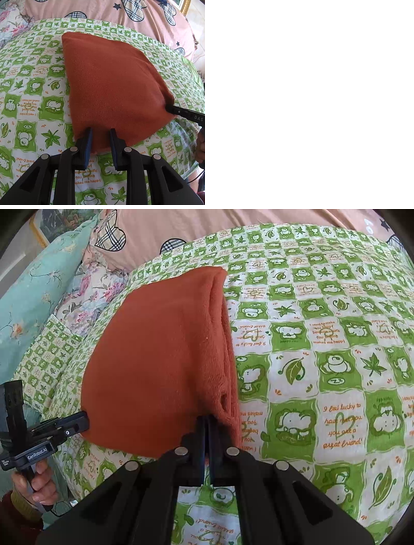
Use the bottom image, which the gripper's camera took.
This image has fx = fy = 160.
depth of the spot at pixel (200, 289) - 16.4 cm
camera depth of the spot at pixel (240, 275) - 23.5 cm
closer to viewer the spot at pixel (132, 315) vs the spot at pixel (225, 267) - the spot at pixel (132, 315)
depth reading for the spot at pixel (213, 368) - 11.4 cm
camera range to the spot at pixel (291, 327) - 14.3 cm
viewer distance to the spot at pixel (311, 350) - 11.7 cm
